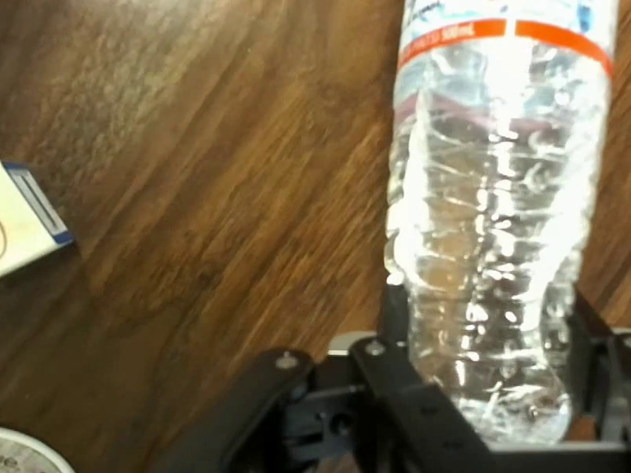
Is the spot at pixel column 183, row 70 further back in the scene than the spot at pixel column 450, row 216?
Yes
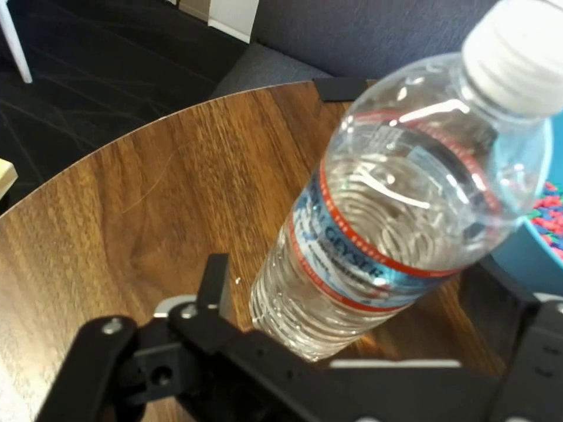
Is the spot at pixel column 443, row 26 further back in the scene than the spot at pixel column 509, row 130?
Yes
